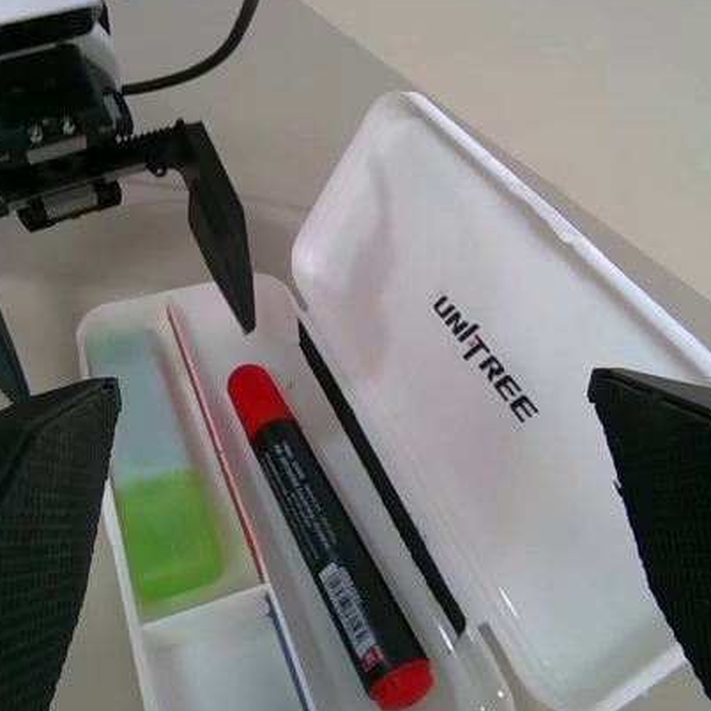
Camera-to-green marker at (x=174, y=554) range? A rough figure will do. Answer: 20cm.
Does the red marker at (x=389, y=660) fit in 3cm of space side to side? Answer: Yes.
